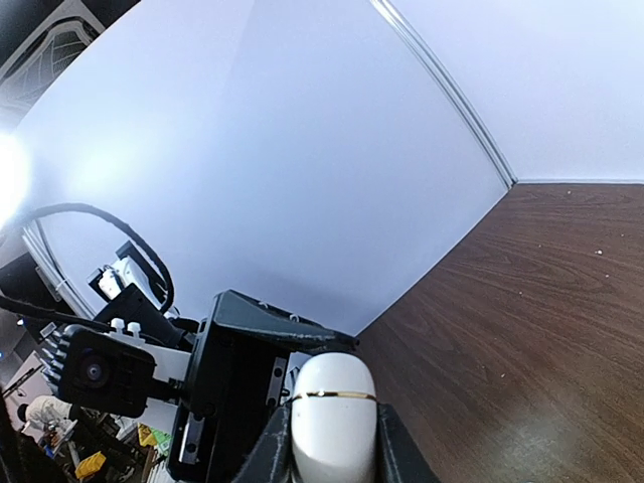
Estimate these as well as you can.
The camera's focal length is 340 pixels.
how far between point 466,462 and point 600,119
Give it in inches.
~22.7 inches
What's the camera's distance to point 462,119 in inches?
~30.7 inches
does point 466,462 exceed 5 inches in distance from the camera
yep
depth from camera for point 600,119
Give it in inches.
~17.2 inches
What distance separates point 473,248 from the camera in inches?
~26.7 inches
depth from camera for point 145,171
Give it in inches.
~25.8 inches
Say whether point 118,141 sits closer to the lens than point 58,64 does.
yep
